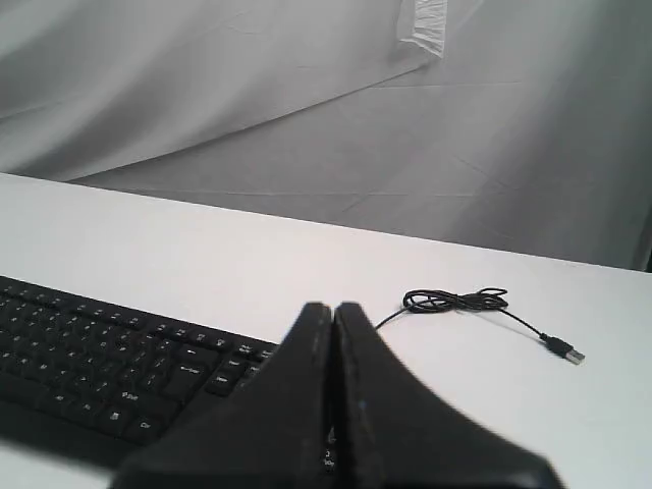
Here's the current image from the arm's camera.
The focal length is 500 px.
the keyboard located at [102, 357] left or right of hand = left
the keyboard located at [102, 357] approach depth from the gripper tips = 243 millimetres
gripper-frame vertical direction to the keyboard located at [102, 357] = down
